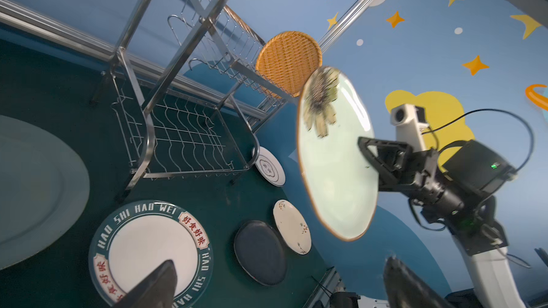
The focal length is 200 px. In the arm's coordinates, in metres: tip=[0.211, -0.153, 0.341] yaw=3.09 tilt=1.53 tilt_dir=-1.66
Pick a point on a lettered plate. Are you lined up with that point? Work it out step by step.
Lettered plate: at (151, 232)
Going straight down, the gripper lands: below the image
Error right in the image ≈ -0.009 m
Error up in the image ≈ 0.202 m
Image right, in the arm's axes = (cos(yaw), sin(yaw)) = (cos(3.09), sin(3.09)) = (-0.999, 0.052)
Image up, in the arm's axes = (-sin(yaw), cos(yaw)) = (-0.052, -0.999)
Move = error right * image right + error up * image up = -0.009 * (-0.999, 0.052) + 0.202 * (-0.052, -0.999) = (-0.002, -0.202) m
New position = tip + move = (0.211, -0.153) + (-0.002, -0.202) = (0.209, -0.355) m
Distance to move = sqrt((-0.002)^2 + (-0.202)^2) = 0.202 m
Lined up (within 0.02 m)? 0.202 >= 0.02, so no
